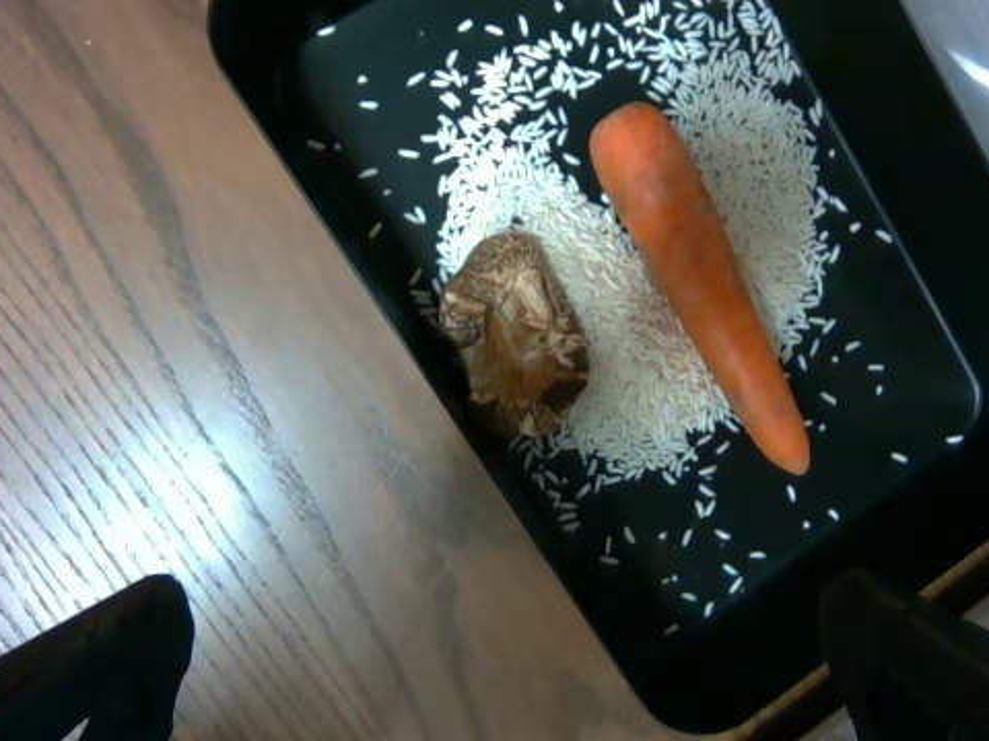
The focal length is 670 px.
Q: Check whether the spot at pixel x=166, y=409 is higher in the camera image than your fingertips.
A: yes
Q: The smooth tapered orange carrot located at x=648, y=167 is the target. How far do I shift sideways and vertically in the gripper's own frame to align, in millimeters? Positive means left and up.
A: (-44, 37)
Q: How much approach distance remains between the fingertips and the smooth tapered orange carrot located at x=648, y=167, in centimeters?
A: 14.5
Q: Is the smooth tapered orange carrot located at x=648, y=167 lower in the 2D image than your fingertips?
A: no
